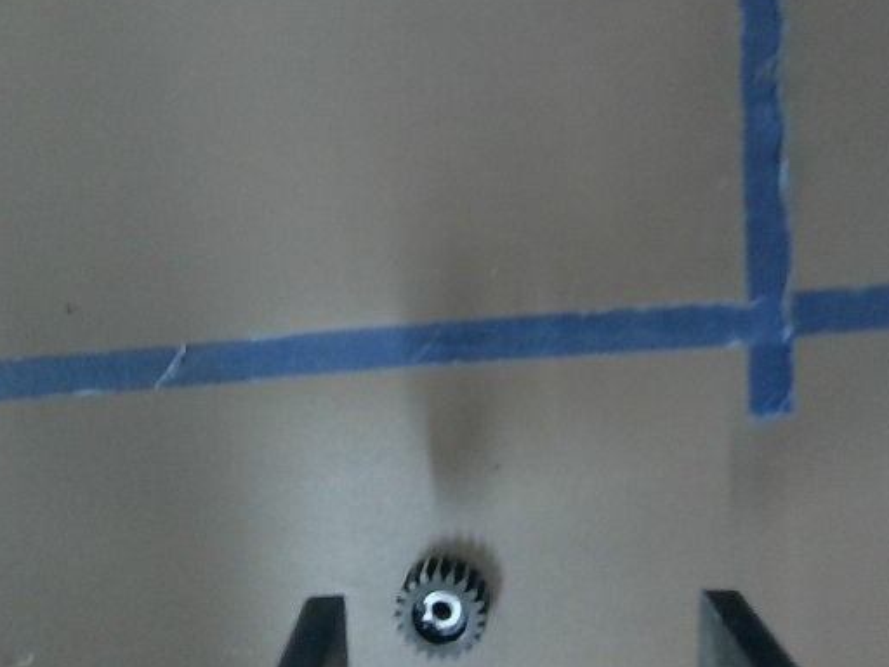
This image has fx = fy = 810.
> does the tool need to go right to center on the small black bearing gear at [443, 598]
nope
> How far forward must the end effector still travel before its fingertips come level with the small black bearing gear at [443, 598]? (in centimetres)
3 centimetres
